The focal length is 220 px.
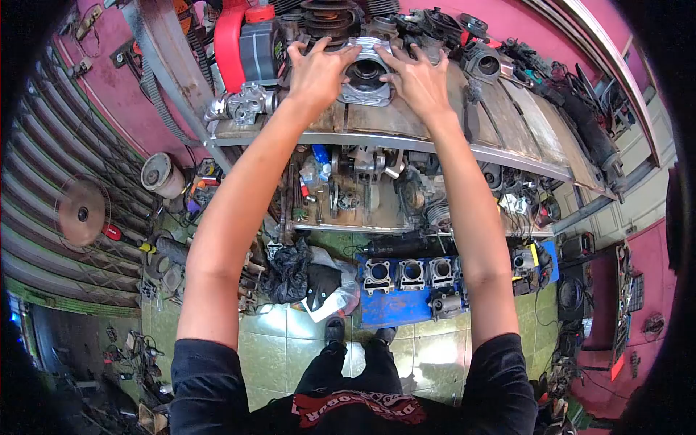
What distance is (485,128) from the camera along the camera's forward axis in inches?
15.73

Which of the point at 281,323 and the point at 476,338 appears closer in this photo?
the point at 476,338

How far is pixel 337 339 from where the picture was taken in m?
1.131

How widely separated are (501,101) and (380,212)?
656 millimetres

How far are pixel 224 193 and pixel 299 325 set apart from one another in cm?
123.7

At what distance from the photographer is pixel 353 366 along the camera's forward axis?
1156mm

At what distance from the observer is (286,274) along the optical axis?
1.110 metres

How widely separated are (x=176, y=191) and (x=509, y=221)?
7.344 ft

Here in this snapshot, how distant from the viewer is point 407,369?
1128 millimetres

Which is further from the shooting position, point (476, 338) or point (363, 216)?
point (363, 216)

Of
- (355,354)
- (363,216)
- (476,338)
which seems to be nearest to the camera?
(476,338)

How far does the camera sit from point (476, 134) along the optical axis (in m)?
0.362

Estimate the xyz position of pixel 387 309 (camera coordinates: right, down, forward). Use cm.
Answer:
(18.4, 36.3, 83.2)

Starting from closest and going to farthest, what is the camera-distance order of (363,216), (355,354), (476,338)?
(476,338)
(363,216)
(355,354)

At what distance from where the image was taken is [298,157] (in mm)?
994

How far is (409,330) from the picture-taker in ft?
4.008

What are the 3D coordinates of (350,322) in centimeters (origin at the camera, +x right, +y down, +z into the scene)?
(5.1, 63.3, 126.7)

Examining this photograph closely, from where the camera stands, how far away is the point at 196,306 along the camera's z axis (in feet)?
0.612

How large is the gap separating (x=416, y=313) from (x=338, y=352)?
1.382ft

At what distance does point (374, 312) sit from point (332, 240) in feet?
2.200

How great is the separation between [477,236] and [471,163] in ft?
0.338

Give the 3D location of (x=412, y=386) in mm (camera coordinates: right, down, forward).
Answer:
(449, 1071, 1074)
